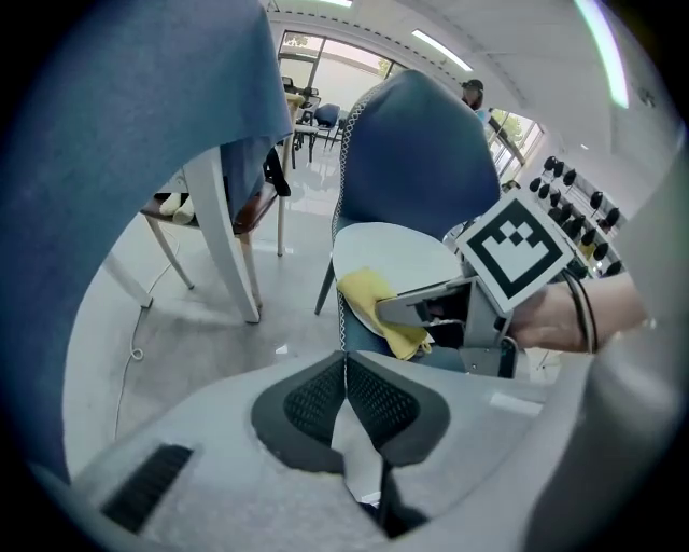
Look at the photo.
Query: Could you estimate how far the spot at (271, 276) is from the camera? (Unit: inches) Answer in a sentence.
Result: The spot at (271, 276) lies at roughly 29.1 inches from the camera.
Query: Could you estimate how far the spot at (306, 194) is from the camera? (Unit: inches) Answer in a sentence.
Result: The spot at (306, 194) lies at roughly 52.0 inches from the camera.
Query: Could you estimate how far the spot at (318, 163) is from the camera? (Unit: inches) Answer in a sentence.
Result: The spot at (318, 163) lies at roughly 77.5 inches from the camera.
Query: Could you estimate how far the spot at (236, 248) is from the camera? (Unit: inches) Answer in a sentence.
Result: The spot at (236, 248) lies at roughly 11.9 inches from the camera.
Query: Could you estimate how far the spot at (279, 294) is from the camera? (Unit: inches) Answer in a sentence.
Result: The spot at (279, 294) lies at roughly 27.3 inches from the camera.
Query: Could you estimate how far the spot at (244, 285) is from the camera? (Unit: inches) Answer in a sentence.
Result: The spot at (244, 285) lies at roughly 15.2 inches from the camera.
